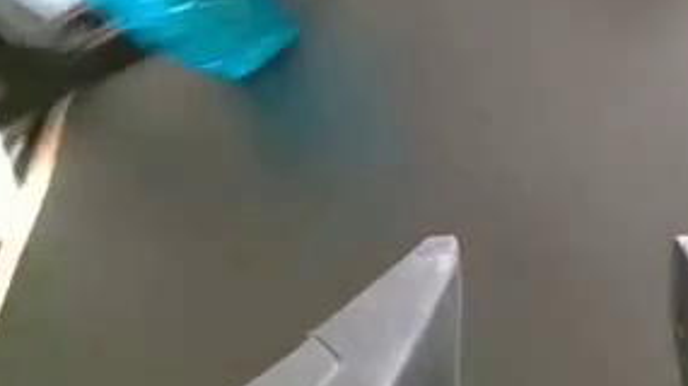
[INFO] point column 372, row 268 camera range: 281 millimeters
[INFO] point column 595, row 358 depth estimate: 211 millimeters
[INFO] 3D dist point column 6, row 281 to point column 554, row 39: 288 millimeters
